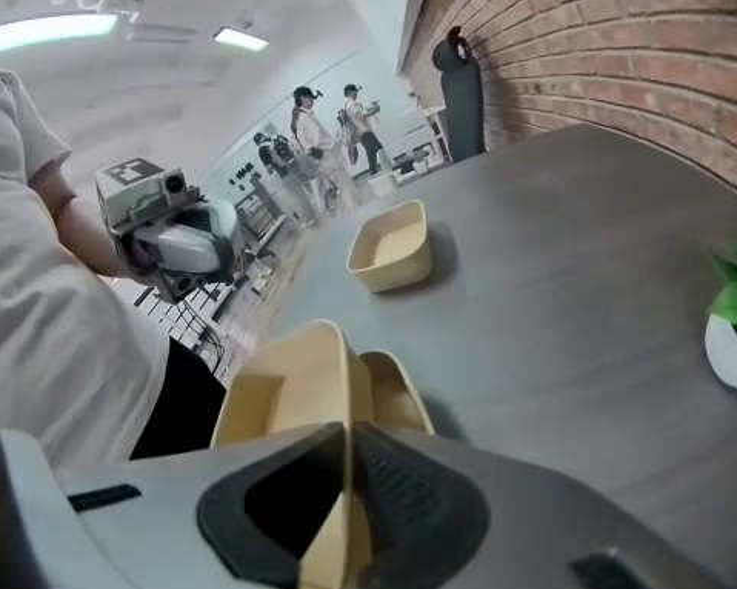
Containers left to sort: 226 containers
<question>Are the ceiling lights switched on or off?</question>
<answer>On</answer>
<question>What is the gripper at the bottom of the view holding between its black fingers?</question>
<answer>A pale yellow container</answer>
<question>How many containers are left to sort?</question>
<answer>226 containers</answer>
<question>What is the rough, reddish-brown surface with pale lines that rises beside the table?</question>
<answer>A brick wall</answer>
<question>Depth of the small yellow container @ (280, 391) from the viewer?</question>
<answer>185 millimetres</answer>
